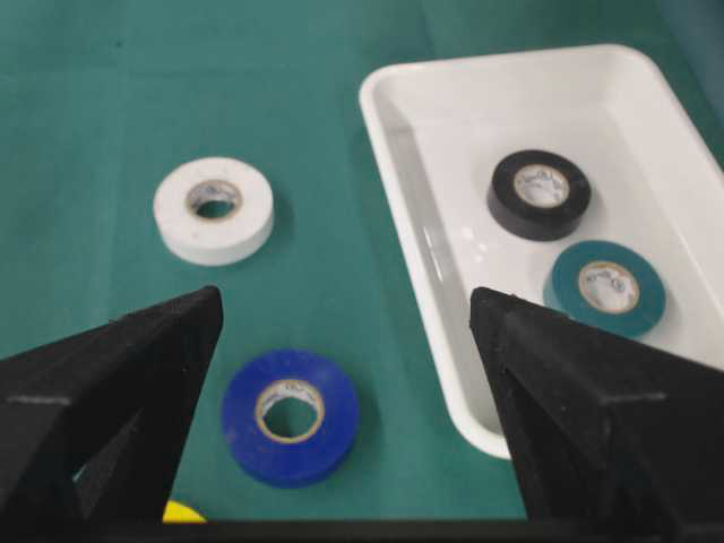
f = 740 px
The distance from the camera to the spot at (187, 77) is 56.1 centimeters.
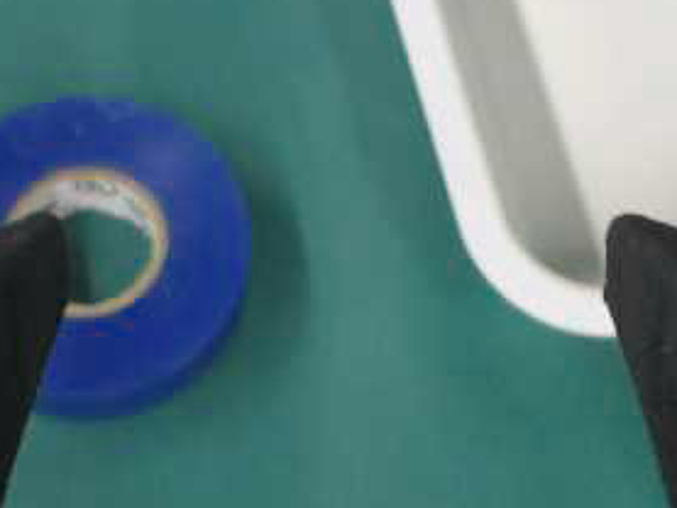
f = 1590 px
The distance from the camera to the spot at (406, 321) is 38.0 centimeters.
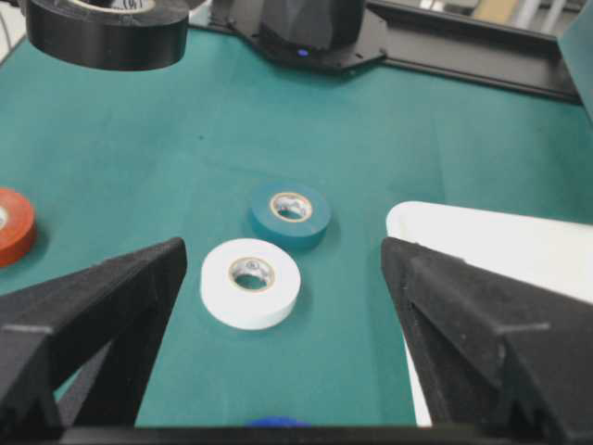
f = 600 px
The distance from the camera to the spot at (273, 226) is 49.1 centimeters.
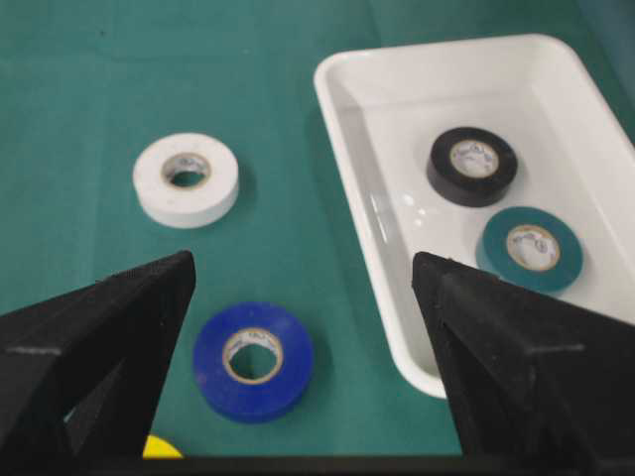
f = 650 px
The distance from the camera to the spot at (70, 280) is 43.9 centimeters.
